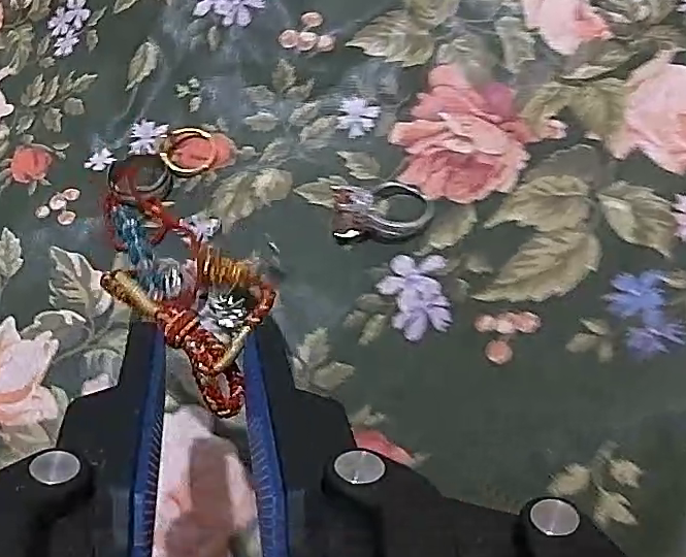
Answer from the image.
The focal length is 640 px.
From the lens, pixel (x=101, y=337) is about 6.7 inches away.
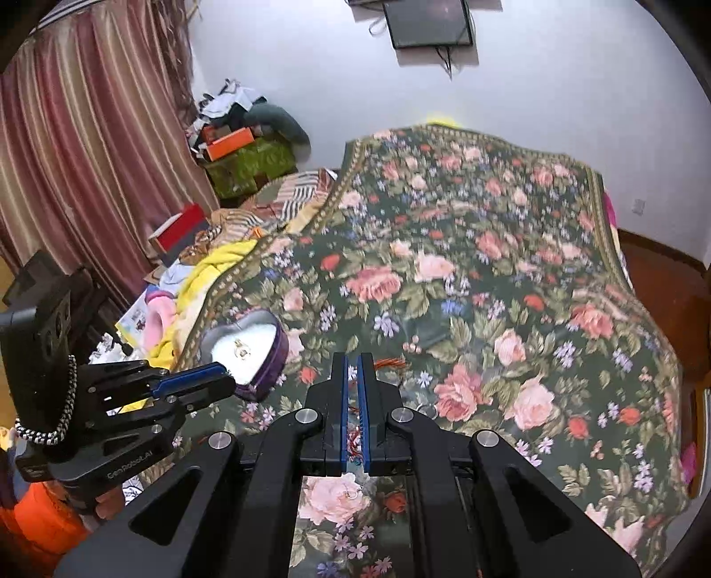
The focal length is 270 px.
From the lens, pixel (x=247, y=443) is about 2.8 inches away.
